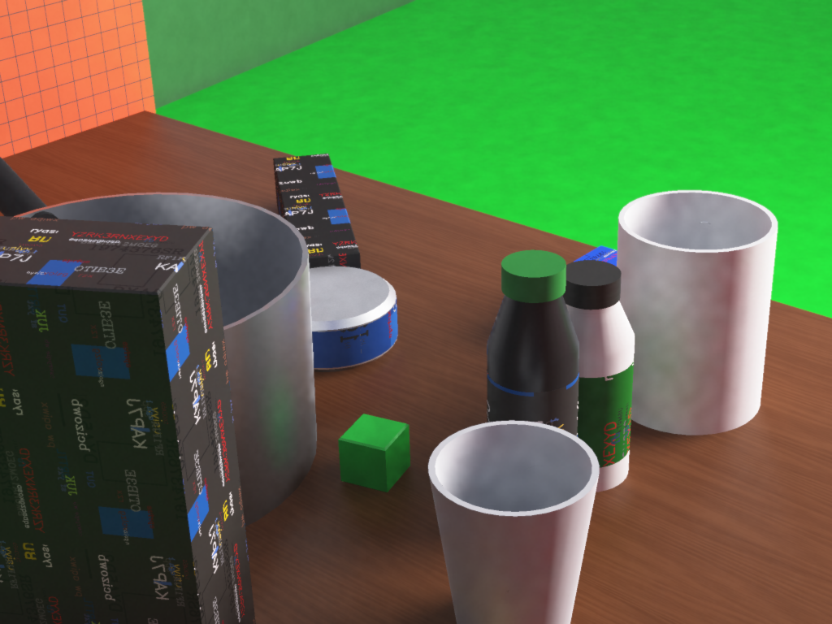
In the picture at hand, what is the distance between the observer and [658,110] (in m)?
3.880

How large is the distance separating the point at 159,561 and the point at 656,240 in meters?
0.379

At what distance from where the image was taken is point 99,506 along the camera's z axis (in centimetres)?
51.6

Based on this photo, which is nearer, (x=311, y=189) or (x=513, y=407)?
(x=513, y=407)

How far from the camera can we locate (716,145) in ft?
11.844

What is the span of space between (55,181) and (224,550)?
645mm

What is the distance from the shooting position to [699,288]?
2.332 ft

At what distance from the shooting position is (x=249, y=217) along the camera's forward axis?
769mm

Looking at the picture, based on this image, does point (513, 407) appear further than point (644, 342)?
No

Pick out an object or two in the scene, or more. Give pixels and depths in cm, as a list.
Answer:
- mug (696, 307): 71.6 cm
- cup (513, 546): 55.5 cm

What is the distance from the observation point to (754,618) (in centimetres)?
61.5

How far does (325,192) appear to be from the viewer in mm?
979

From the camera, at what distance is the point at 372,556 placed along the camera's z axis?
0.664m

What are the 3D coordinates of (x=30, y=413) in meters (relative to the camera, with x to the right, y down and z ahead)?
(-0.143, 0.038, 0.502)

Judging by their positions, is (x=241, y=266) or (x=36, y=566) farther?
(x=241, y=266)

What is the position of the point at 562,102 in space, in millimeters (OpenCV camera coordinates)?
(429, -612, 3965)

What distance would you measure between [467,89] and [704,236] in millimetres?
3376

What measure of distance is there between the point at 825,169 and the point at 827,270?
607mm
